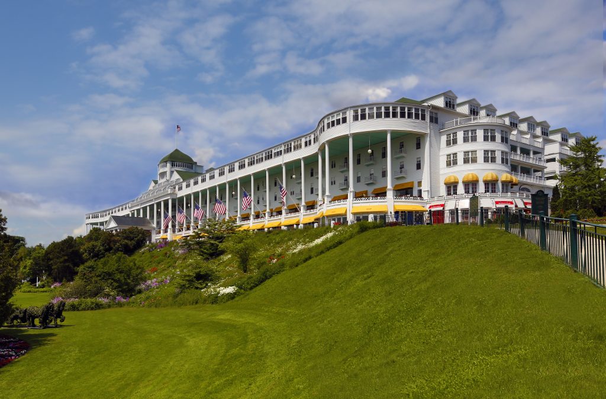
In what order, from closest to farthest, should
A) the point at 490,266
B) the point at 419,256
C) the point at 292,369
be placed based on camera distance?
the point at 292,369
the point at 490,266
the point at 419,256

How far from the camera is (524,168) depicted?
64.1m

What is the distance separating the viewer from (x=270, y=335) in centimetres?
1756

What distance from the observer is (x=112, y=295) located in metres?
42.0

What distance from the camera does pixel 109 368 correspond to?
1734 cm

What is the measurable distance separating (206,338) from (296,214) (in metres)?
43.8

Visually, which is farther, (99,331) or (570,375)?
(99,331)

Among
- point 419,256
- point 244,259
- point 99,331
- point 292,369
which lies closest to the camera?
point 292,369

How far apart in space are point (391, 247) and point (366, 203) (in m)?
26.6

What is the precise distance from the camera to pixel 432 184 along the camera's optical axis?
54.6 metres

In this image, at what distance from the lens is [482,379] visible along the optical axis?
8469 mm

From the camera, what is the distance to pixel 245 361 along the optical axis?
14930 mm

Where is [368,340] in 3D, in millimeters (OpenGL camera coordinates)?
(1760, -3791, -12664)

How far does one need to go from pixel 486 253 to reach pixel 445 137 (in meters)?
39.8

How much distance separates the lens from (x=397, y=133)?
56094 millimetres

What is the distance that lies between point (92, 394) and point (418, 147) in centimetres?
4753

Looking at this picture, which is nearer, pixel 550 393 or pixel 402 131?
pixel 550 393

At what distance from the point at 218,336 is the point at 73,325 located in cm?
1341

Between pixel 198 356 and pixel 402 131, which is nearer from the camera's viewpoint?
pixel 198 356

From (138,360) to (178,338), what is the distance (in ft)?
8.73

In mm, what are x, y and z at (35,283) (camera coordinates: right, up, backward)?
(-43870, -13700, -77250)

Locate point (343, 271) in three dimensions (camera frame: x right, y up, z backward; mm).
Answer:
(2099, -3707, -24359)

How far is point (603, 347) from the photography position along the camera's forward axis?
838cm
